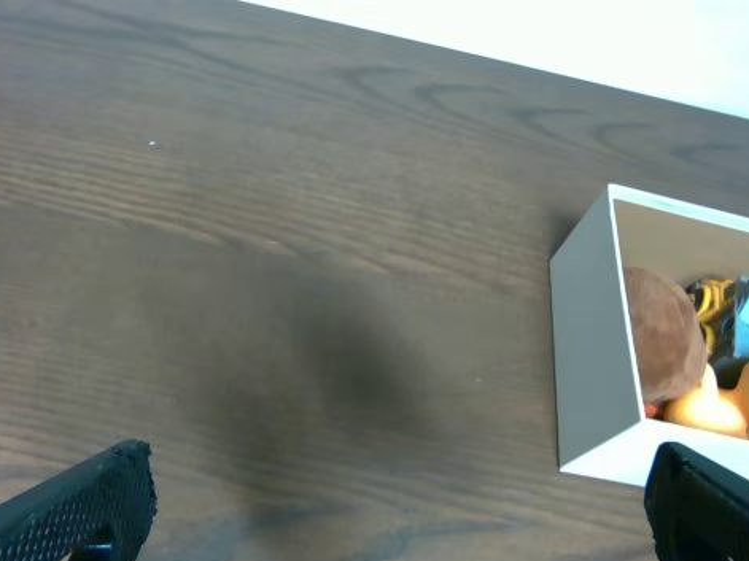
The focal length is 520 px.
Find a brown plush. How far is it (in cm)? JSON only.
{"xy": [670, 348], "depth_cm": 33.8}
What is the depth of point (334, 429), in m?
0.346
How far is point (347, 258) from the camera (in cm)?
42.4
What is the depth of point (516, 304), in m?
0.432
